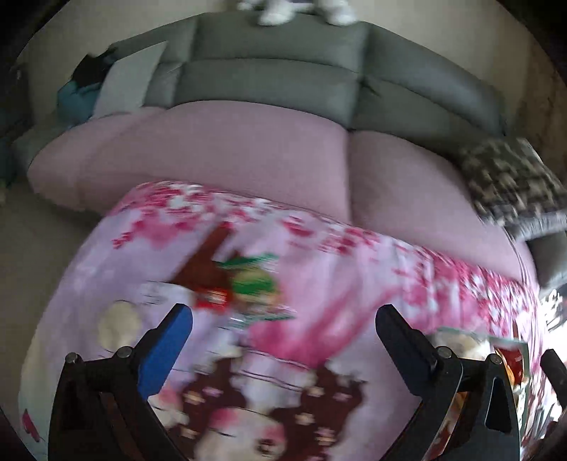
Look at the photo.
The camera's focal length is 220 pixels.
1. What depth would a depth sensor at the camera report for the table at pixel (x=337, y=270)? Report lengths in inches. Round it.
11 inches
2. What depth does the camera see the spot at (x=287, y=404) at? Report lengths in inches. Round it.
7 inches
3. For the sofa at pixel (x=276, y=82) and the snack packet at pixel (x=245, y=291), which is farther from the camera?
the sofa
